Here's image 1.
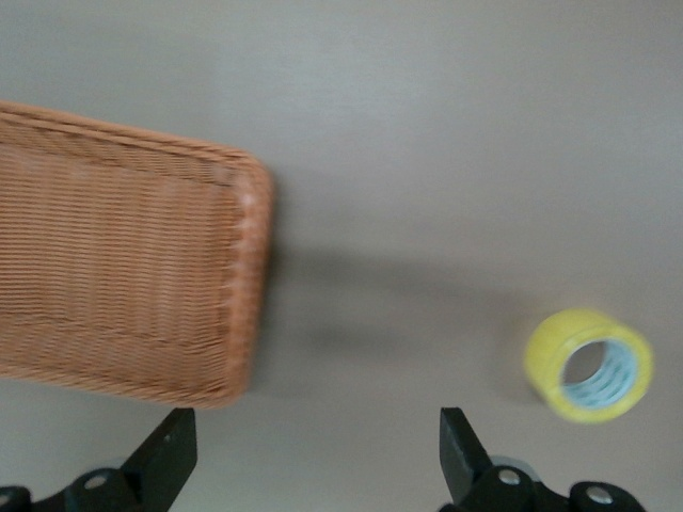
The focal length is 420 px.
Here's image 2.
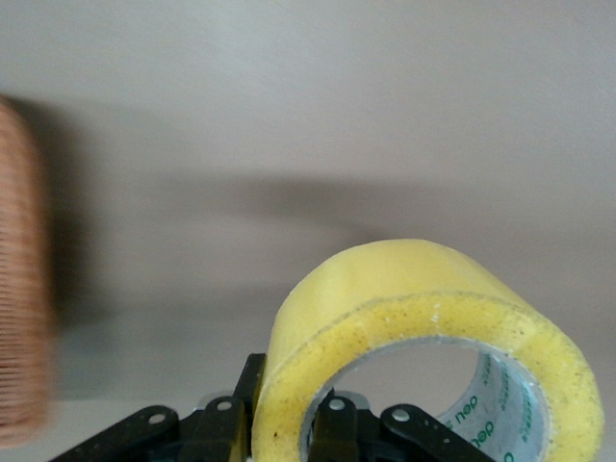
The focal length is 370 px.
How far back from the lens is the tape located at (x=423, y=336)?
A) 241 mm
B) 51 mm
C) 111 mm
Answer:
C)
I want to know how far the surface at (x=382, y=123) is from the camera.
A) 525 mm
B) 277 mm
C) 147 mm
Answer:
B)
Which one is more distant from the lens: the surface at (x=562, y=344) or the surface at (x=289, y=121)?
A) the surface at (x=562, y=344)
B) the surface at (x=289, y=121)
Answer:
B)
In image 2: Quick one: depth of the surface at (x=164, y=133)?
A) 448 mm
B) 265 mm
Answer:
B)
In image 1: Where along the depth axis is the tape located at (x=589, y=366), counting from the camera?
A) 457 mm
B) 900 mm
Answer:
A)
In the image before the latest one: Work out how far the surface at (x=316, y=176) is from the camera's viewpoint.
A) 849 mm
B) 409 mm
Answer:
B)
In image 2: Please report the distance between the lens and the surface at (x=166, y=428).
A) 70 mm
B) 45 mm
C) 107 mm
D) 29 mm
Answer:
C)
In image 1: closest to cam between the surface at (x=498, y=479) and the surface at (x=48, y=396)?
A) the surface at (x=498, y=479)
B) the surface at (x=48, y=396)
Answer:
A)
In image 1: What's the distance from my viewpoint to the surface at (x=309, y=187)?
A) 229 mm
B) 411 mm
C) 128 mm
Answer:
B)
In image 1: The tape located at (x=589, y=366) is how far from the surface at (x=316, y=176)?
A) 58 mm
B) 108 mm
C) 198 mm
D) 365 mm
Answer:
D)
